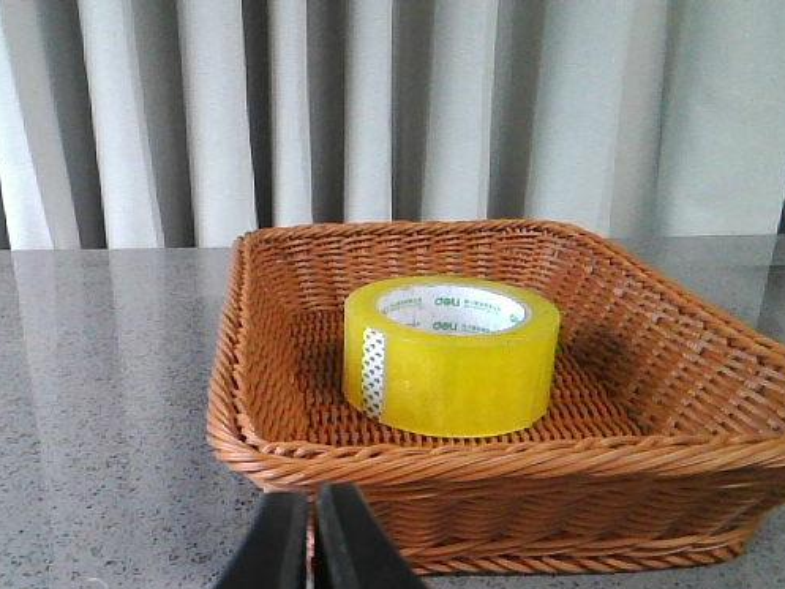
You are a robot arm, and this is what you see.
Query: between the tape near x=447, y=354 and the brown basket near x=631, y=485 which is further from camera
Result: The tape.
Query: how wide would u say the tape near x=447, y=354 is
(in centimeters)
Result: About 10.5 centimeters.
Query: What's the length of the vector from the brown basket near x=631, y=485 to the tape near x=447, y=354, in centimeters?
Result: About 11.5 centimeters.
